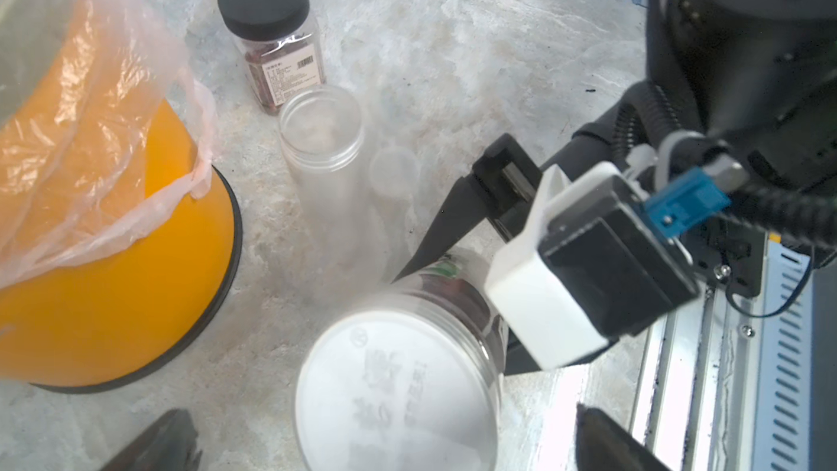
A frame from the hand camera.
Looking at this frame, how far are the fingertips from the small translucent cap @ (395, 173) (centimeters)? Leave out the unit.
34.1
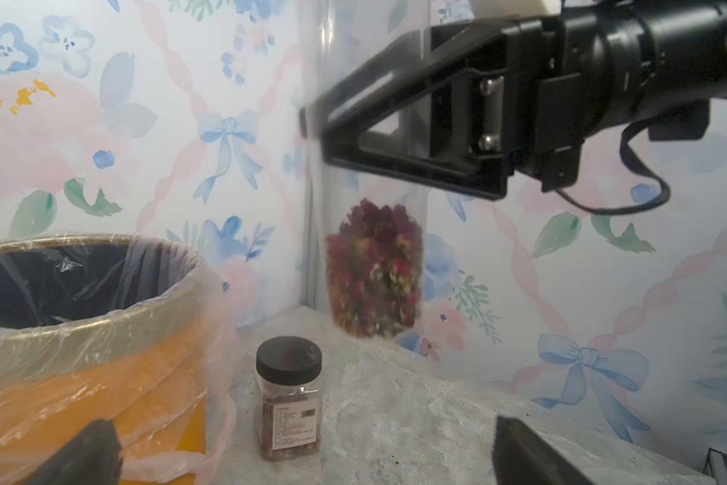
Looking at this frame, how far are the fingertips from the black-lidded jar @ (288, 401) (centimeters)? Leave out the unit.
41.2
